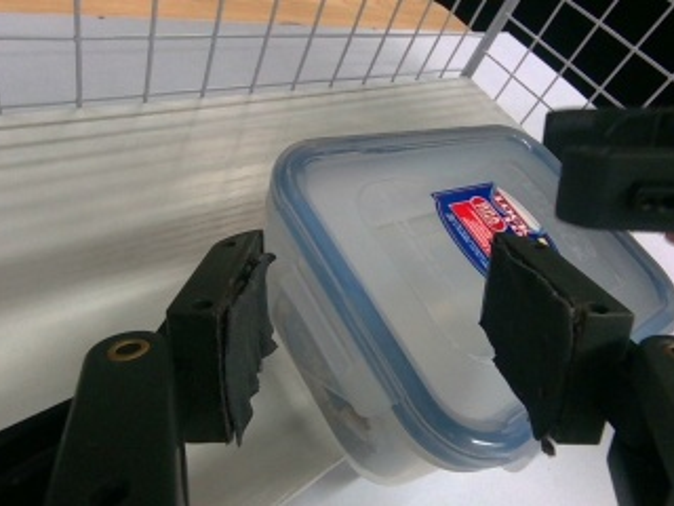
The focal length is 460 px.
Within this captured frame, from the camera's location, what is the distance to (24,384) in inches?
4.38

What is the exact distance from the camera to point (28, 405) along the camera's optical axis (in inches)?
4.29

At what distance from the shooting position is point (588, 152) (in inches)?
5.03

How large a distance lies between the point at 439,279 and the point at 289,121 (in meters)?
0.140

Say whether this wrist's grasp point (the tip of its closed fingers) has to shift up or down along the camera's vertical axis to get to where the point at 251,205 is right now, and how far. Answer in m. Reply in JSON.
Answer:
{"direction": "up", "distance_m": 0.026}

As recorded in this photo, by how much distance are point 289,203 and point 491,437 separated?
0.208ft

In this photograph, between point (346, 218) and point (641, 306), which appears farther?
point (641, 306)

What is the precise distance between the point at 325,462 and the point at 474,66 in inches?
11.29

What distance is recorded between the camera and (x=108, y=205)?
0.152m

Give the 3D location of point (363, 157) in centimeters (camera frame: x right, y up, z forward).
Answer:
(0.7, 2.6, 12.5)

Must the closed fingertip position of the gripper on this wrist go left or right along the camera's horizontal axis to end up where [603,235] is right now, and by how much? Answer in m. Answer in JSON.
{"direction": "right", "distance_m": 0.083}

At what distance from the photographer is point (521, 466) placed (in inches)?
6.50

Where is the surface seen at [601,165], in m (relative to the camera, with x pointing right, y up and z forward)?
(0.072, 0.024, 0.125)

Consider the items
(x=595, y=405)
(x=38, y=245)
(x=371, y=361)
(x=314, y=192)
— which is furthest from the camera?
(x=38, y=245)

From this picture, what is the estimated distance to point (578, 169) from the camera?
0.429ft

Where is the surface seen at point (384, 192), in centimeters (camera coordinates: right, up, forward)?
(1.2, 1.5, 11.6)

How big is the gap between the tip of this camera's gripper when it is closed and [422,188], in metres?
0.030

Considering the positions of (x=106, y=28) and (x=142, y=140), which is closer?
(x=142, y=140)

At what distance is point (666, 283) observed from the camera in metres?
0.147

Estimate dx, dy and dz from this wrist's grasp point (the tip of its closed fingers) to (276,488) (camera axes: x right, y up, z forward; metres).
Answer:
(-0.025, -0.054, 0.006)

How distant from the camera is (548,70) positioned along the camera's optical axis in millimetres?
453

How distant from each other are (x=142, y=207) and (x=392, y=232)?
9.4 cm

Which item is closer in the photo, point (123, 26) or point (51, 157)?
point (51, 157)

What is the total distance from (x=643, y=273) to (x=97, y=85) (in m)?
0.217

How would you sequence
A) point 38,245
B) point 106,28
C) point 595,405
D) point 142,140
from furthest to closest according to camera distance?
1. point 106,28
2. point 142,140
3. point 38,245
4. point 595,405

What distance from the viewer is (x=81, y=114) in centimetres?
17.1

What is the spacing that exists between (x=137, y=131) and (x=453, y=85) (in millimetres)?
217
